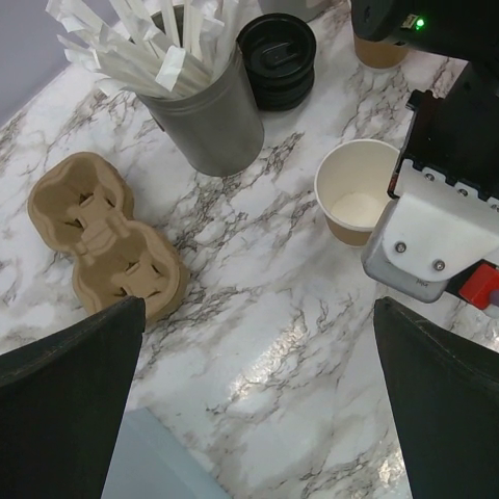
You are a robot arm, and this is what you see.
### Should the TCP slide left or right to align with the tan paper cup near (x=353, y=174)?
Right.

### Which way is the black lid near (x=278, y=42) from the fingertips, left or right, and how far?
Right by 0.010 m.

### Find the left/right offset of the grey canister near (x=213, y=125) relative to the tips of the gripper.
Left by 0.055 m.

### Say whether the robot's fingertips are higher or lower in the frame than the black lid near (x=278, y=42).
Lower.

